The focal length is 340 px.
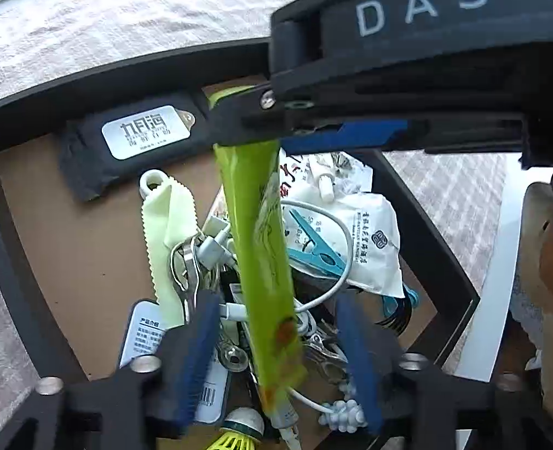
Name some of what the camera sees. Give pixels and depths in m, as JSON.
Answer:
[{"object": "pale yellow cloth", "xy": [167, 233], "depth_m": 0.210}, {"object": "crinkly white packet", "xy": [367, 239], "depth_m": 0.231}, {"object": "teal clothes peg", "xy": [318, 248], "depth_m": 0.215}, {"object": "squeeze tube", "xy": [263, 266], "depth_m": 0.132}]

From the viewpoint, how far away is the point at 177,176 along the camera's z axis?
0.258 m

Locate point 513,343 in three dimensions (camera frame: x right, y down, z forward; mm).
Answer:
(799, 412, 884)

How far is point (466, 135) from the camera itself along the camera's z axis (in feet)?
0.360

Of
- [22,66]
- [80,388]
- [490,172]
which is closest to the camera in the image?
[80,388]

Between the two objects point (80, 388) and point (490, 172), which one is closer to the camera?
point (80, 388)

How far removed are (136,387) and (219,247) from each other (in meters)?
0.130

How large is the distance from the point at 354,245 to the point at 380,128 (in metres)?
0.122

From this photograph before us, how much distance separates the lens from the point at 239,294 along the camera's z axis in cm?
20.4

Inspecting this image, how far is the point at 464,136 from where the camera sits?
11.2cm

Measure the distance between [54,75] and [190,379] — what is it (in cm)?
31.5

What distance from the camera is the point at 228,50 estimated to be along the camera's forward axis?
0.295 m

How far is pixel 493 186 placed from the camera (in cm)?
49.8

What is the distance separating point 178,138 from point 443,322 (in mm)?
298

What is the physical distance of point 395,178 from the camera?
0.299 m

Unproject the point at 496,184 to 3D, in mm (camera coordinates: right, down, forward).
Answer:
(395, -68, 507)

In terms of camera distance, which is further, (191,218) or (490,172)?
(490,172)

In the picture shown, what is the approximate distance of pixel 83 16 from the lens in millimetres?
294
